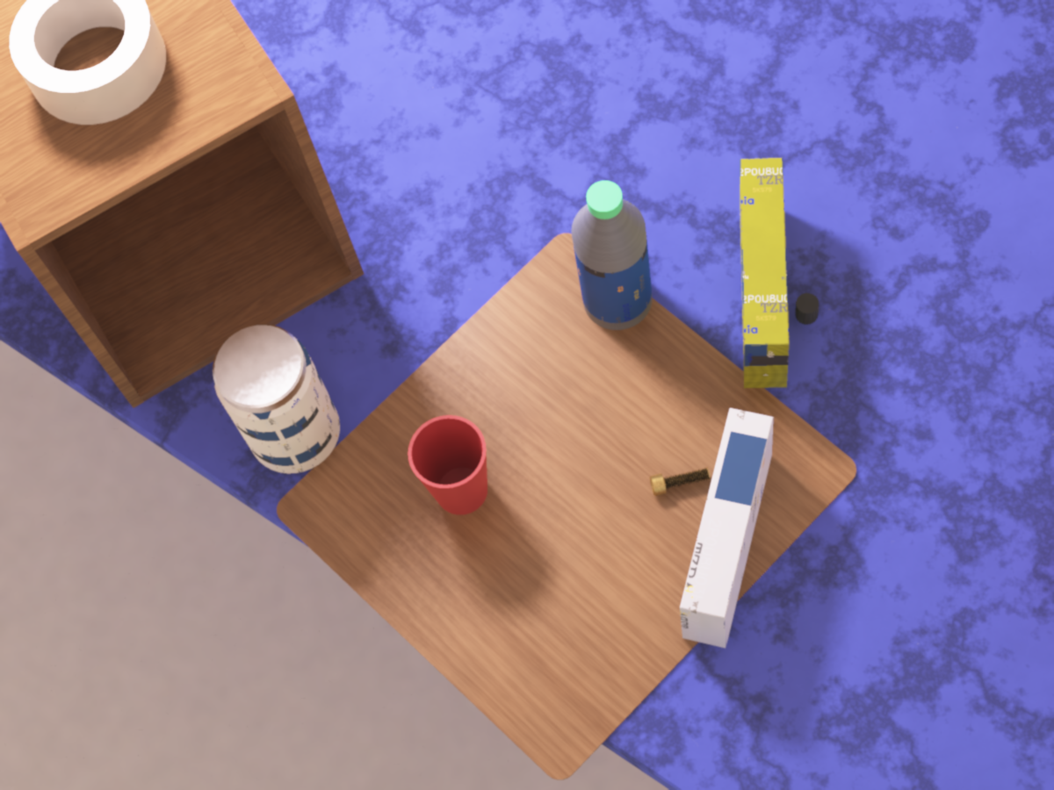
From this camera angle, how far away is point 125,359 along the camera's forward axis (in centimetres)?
178.6

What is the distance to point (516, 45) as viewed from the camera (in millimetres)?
1898

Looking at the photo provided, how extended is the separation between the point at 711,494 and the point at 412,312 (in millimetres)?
370

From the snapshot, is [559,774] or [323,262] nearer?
[559,774]

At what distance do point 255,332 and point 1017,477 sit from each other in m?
0.679

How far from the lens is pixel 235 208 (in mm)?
1841

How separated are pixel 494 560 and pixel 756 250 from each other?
360mm

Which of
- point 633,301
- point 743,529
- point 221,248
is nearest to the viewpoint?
point 743,529

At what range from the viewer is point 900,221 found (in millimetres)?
1773

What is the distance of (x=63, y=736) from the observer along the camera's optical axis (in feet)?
8.597

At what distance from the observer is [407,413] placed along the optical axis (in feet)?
5.718

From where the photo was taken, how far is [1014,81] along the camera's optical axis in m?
1.822

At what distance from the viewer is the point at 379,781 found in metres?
2.549

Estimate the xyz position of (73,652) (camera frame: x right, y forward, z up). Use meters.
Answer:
(-0.642, 2.669, -0.365)

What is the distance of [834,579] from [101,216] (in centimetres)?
79.3

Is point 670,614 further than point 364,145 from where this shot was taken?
No

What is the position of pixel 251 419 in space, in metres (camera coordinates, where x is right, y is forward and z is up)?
(-0.235, 1.611, -0.021)
